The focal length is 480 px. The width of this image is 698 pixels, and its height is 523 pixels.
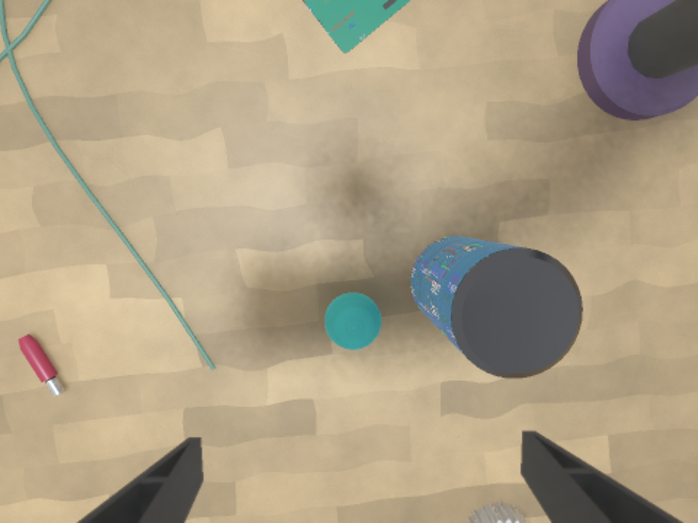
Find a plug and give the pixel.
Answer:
[41, 363]

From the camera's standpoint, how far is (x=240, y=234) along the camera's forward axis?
1.130ft

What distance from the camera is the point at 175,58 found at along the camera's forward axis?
330 millimetres

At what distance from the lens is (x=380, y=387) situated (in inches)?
14.23

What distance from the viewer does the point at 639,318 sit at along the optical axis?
36.6cm

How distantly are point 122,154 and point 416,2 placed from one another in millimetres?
231

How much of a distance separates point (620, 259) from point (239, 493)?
33.7cm

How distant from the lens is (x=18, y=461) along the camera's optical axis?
13.93 inches

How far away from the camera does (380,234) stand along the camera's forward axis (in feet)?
1.15

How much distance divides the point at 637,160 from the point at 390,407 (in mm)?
258

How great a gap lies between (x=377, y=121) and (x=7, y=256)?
0.28 meters

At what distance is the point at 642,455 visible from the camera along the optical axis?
378 millimetres

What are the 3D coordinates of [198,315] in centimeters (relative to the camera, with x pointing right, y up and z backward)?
(-11.0, -4.0, -34.9)

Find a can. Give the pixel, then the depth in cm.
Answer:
(499,304), 23.3 cm

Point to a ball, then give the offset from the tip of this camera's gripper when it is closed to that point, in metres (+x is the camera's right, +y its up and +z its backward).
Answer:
(352, 321), offset (-0.001, 0.010, -0.192)

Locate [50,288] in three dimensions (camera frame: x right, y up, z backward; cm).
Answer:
(-21.5, -1.9, -34.2)

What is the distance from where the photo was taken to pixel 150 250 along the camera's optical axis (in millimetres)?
343
